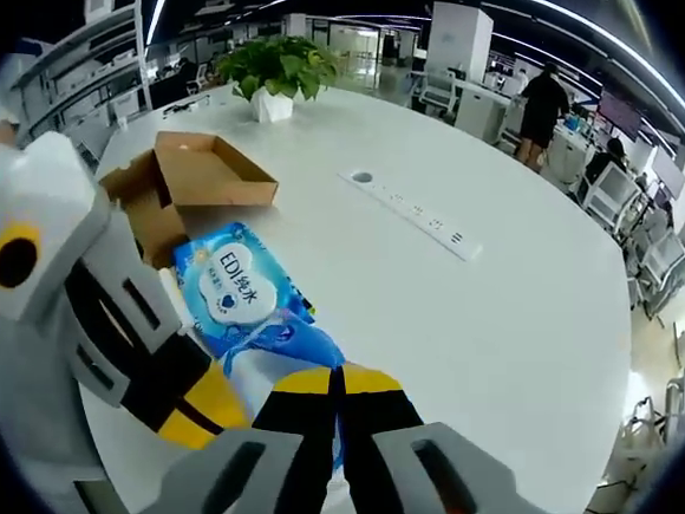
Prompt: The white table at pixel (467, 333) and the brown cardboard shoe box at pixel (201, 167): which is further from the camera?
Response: The brown cardboard shoe box.

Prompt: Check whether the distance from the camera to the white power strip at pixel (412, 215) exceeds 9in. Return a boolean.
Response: True

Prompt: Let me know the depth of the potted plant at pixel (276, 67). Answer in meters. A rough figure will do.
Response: 0.52m.

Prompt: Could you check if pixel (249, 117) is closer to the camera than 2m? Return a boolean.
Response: True

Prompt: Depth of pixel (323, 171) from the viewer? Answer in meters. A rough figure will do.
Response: 0.47m.

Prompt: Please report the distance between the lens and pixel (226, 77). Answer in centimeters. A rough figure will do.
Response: 54cm.

